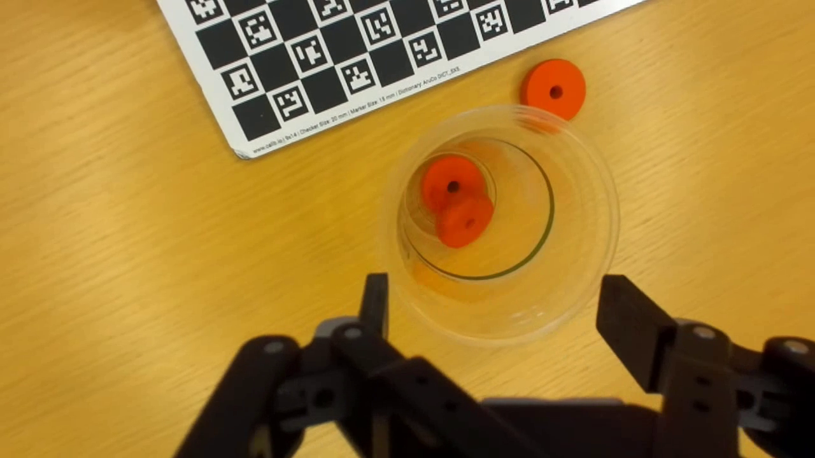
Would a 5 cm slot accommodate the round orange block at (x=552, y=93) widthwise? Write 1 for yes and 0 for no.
1

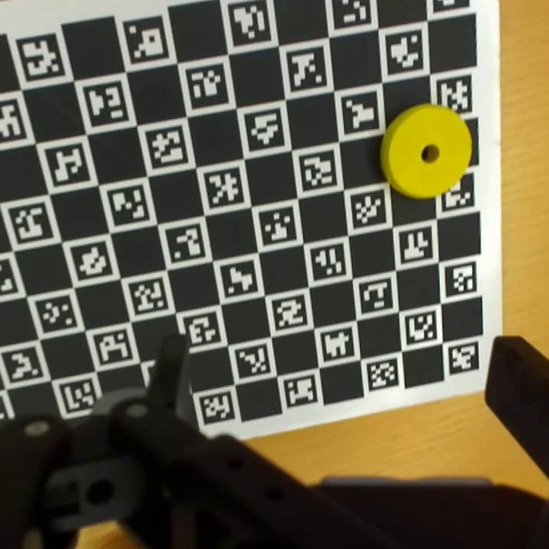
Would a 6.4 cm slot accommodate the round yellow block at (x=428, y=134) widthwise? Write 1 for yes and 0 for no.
1

